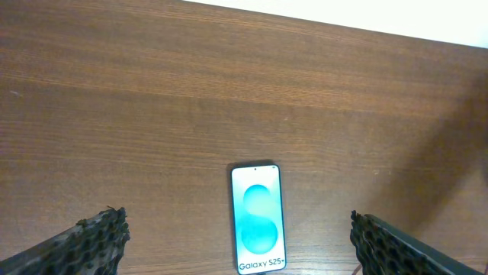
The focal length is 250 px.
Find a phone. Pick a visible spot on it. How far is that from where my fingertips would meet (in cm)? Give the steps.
Where the fingertips would meet: at (242, 226), depth ~ 9.5 cm
Phone: at (256, 179), depth ~ 37.0 cm
Forward = object depth - fingertip depth = 37.0 - 9.5 = 27.5 cm
Right of the fingertips ~ 1.8 cm
Down from the fingertips ~ 2.8 cm
Distance = sqrt(forward**2 + right**2 + down**2) = sqrt(27.5**2 + 1.8**2 + 2.8**2) = 27.7 cm
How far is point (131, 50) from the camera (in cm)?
36.0
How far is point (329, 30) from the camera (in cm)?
42.5
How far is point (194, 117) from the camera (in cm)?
37.1
